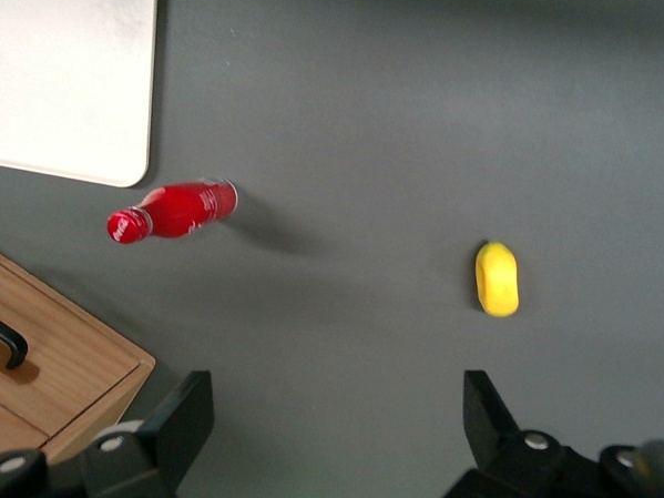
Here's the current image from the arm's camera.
Input: A person stands in front of the camera, facing it. Which of their hands, right or left, is nearer to the cap located at [129, 225]?
Output: Right.
Input: To move the cap located at [129, 225] closer to the middle of the picture, which way would it have to go, right or left?
Output: Right.
